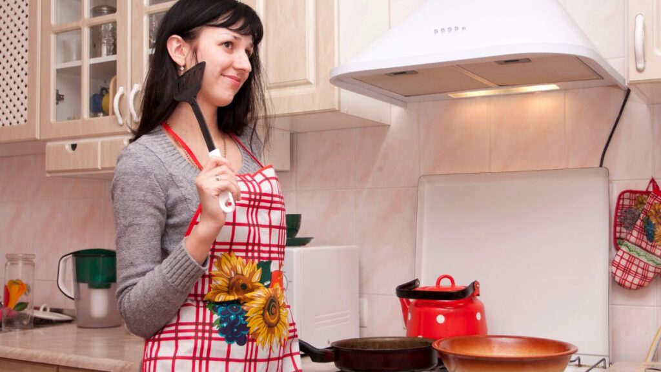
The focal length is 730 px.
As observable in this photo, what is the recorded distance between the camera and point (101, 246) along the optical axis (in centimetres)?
260

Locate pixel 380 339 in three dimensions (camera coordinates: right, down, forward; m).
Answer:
(0.11, 0.33, 1.57)

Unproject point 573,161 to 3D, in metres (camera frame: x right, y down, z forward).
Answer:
(0.59, -0.06, 1.77)

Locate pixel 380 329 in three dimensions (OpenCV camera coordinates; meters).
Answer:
(0.14, 0.40, 2.03)

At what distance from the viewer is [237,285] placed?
125 cm

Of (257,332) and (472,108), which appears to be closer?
(257,332)

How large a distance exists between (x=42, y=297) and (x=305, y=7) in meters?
1.66

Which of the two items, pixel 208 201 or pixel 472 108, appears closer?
pixel 208 201

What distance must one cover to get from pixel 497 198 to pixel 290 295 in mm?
568

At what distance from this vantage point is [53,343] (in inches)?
77.0

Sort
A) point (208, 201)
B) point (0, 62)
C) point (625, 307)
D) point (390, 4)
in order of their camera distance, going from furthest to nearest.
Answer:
point (0, 62), point (390, 4), point (625, 307), point (208, 201)

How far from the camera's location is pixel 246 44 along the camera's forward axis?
4.41 feet

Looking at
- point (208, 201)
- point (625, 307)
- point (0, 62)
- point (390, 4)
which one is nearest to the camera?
point (208, 201)

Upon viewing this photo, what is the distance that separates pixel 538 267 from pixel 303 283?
57cm

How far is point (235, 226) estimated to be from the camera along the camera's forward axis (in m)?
1.25

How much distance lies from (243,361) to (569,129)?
1009 millimetres

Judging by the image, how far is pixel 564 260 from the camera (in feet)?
5.67

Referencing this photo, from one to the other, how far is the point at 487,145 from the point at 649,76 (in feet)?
1.83

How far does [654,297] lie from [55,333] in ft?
5.44

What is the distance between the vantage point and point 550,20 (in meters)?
1.45

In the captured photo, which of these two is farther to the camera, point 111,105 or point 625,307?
point 111,105

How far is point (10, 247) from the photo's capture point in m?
2.86

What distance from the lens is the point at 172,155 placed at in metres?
1.26
